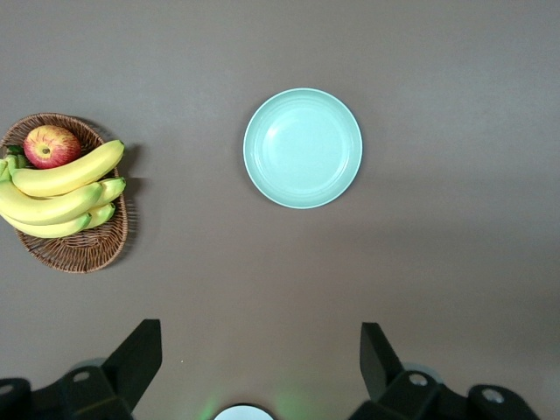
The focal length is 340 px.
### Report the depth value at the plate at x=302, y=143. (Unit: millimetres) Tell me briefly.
The plate at x=302, y=143 appears at a camera distance of 588 millimetres.

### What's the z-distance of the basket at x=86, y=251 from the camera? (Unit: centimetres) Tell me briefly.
The basket at x=86, y=251 sits 62 centimetres from the camera.

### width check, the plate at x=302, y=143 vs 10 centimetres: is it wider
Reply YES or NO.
YES

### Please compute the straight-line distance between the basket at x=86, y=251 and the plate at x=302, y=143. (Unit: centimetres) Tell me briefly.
The real-world distance between the basket at x=86, y=251 and the plate at x=302, y=143 is approximately 44 centimetres.

